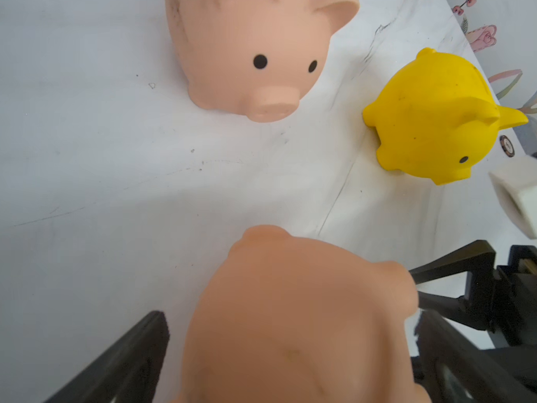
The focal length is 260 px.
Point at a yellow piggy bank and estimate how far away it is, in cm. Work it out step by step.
Pixel: (435, 114)
Edge pixels: (393, 77), (475, 163)
Span in pixels = √((475 - 393)² + (163 - 77)²) = 119 px
Real span ≈ 10.5 cm
Depth = focal length · real span / span in pixels = 260 · 10.5 / 119 = 22.9 cm
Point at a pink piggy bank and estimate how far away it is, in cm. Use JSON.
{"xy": [254, 18], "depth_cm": 13.0}
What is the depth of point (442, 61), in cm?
23.2
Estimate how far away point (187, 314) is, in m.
0.155
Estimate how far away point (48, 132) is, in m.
0.147
